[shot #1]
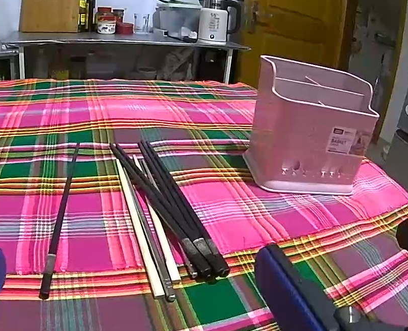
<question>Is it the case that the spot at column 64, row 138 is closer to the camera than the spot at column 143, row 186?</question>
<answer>No</answer>
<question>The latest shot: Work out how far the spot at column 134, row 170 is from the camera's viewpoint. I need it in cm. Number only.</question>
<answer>33.7</answer>
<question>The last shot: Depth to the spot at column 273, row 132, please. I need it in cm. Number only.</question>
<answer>34.0</answer>
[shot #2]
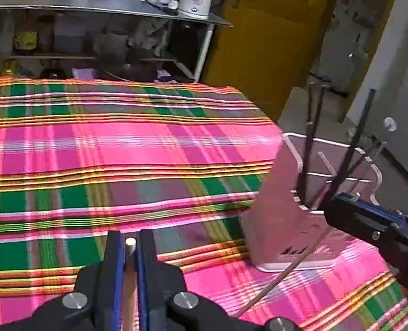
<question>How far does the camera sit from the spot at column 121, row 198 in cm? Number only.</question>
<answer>37.6</answer>
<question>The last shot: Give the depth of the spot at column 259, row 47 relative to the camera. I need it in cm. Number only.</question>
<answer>175.2</answer>
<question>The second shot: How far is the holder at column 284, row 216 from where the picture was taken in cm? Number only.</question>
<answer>33.6</answer>
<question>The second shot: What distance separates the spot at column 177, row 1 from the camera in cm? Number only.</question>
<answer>140.8</answer>
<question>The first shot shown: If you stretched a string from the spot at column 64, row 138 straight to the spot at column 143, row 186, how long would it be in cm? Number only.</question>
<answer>14.8</answer>
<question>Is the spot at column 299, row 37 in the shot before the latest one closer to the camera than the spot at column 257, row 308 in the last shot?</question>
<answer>No</answer>
